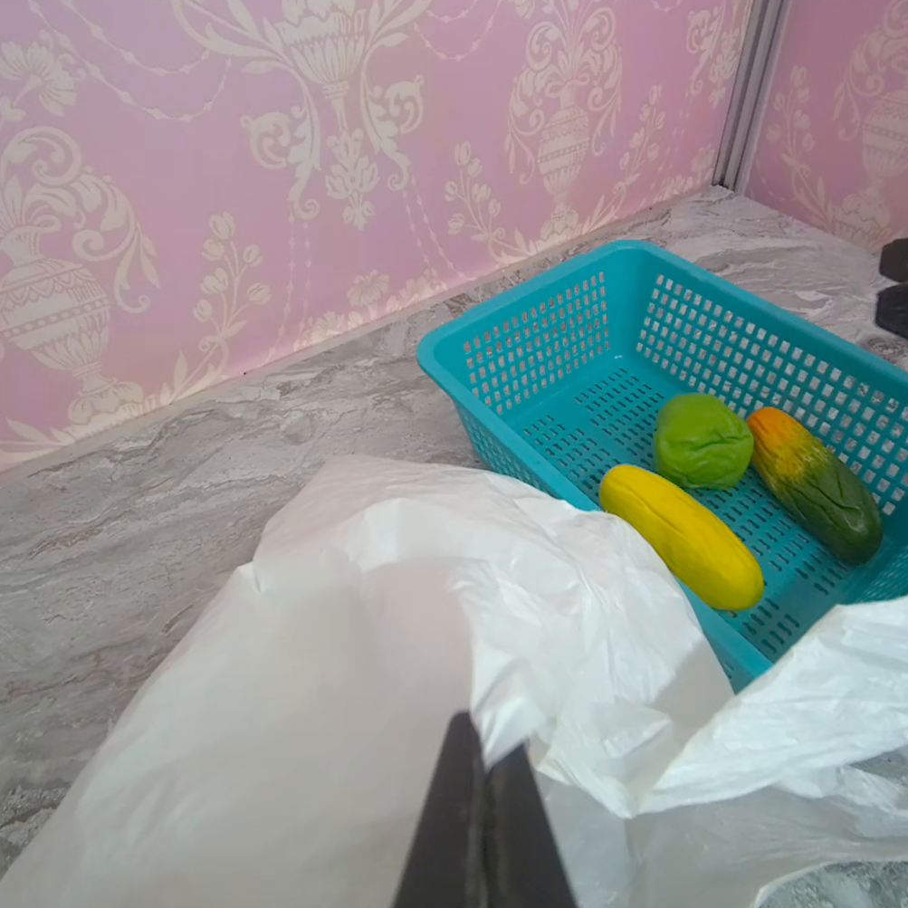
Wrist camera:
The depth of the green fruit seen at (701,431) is 0.461 m.
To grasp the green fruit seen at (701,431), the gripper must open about 0.074 m.
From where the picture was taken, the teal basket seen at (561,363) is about 0.581 m away.
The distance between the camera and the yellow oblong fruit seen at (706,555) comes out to 0.396 m.
